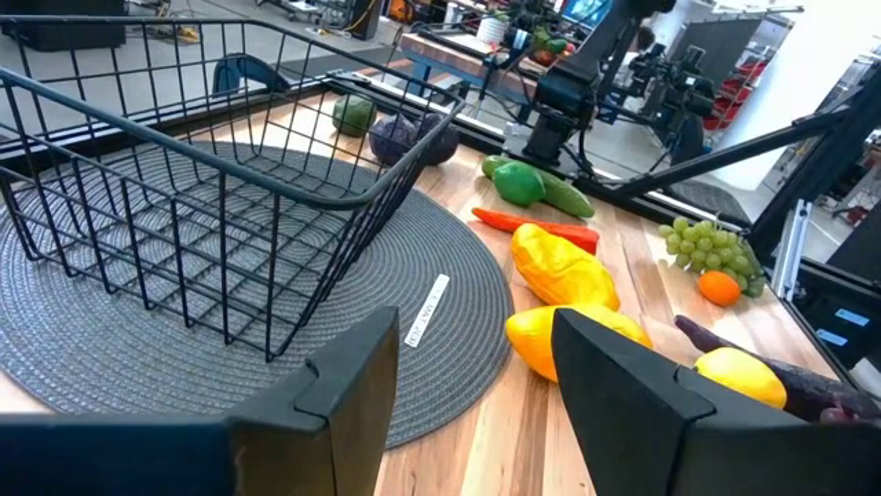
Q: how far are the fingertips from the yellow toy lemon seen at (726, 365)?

Approx. 0.302 m

